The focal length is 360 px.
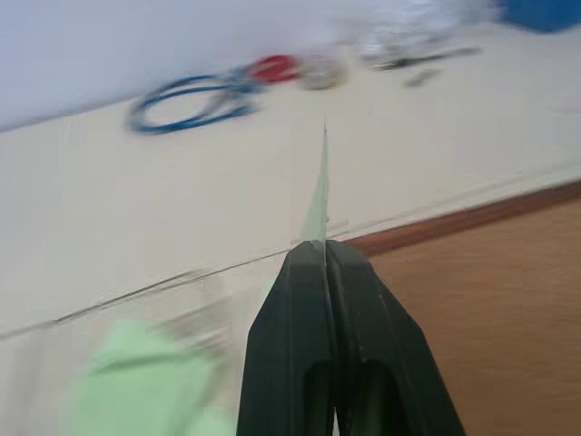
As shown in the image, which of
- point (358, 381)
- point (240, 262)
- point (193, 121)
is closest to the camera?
point (358, 381)

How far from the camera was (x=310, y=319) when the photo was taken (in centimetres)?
6.5

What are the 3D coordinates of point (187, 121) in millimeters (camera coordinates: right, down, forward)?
(-141, -135, 488)

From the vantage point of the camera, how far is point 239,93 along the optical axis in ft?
1.73

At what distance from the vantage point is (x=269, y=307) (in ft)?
0.23

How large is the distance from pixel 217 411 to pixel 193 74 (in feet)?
1.75

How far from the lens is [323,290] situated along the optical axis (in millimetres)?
72

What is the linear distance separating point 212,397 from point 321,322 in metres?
0.17

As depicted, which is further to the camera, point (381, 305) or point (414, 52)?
point (414, 52)

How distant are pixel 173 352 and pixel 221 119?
0.34 meters

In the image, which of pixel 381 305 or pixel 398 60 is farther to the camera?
pixel 398 60

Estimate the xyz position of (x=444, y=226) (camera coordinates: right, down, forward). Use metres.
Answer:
(0.114, 0.005, 0.265)

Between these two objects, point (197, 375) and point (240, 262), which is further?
point (240, 262)

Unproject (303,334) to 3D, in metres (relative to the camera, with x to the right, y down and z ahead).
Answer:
(0.002, 0.020, 0.062)

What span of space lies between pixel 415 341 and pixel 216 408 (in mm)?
169

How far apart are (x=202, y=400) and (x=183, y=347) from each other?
37 millimetres

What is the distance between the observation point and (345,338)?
0.06 meters

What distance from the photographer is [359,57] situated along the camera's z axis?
0.55 metres

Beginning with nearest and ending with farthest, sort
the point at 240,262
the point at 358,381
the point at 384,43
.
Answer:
the point at 358,381, the point at 240,262, the point at 384,43

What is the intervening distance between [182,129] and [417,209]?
1.074 ft

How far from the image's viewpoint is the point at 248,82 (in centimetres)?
54.9

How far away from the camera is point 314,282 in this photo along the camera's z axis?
73mm

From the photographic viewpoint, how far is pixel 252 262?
281mm
